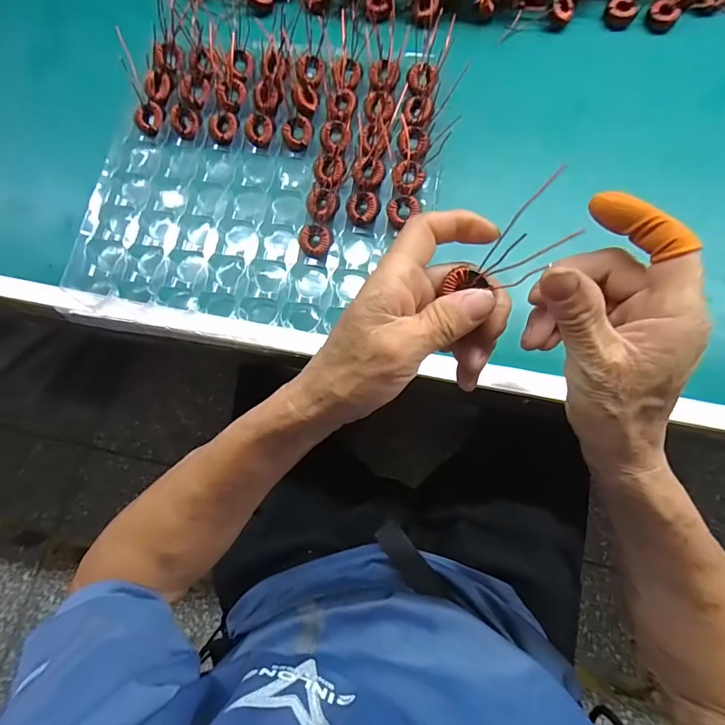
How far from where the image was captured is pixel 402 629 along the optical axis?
0.332 metres

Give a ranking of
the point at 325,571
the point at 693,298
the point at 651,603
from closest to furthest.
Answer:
the point at 693,298 < the point at 651,603 < the point at 325,571

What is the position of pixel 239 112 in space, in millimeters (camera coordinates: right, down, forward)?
(-112, -226, 379)

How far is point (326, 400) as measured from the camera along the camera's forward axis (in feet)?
0.738

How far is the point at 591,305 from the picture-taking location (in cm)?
20.0

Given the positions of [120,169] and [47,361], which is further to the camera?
[47,361]

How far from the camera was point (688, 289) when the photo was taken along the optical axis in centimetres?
19.7

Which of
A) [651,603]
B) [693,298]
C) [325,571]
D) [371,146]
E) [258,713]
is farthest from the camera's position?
[325,571]

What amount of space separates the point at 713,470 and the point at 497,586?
35.56 inches

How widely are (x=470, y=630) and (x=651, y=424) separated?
0.688 ft

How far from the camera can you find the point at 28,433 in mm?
1022

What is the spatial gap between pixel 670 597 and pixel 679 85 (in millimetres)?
440

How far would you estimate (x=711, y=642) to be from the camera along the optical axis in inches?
10.02

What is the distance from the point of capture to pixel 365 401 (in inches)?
8.68

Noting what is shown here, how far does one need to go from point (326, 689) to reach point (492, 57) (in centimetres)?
52.8

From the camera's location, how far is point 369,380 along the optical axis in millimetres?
213

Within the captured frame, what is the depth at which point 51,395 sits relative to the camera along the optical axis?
93.2cm

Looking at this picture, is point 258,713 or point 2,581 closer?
point 258,713

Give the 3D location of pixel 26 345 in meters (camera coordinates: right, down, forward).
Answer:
(-0.665, -0.035, 0.831)

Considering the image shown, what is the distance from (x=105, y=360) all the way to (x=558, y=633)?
1.013 meters

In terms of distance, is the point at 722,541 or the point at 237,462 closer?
the point at 237,462

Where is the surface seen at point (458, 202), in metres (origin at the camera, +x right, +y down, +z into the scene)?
(0.082, -0.138, 0.360)

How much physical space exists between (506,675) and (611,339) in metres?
0.249
